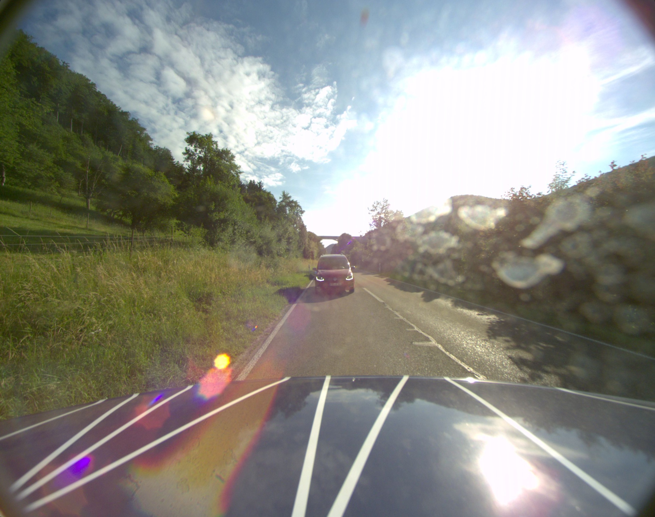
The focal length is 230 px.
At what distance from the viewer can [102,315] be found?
4145 millimetres

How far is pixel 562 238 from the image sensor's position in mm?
6859

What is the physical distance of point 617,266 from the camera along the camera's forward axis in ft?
19.7

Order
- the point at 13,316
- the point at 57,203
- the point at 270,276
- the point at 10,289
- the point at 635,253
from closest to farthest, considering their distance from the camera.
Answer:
the point at 13,316
the point at 10,289
the point at 635,253
the point at 270,276
the point at 57,203

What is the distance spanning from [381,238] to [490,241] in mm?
34903

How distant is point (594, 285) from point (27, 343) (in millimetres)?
13922

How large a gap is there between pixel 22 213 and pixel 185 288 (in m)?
21.8

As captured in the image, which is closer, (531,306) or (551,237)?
(551,237)

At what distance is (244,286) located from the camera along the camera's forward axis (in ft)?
30.4

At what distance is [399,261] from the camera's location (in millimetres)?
30396

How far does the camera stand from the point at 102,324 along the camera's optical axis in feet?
13.0

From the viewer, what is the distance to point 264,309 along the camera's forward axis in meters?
7.19

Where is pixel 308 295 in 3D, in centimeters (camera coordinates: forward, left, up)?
(1084, 97, -161)

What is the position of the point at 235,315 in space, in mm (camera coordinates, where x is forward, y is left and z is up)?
(6003, 2447, -1412)

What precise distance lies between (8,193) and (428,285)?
41169 mm

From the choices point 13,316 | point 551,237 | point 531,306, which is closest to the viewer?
point 13,316

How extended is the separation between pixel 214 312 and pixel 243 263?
23.1 feet

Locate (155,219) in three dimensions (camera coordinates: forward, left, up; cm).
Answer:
(3011, 2275, 544)

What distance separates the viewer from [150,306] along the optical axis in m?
5.09

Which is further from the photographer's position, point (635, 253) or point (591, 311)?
point (591, 311)

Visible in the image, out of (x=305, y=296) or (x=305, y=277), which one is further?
(x=305, y=277)

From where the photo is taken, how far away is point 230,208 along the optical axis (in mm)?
14373

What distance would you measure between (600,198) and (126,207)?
1677 inches
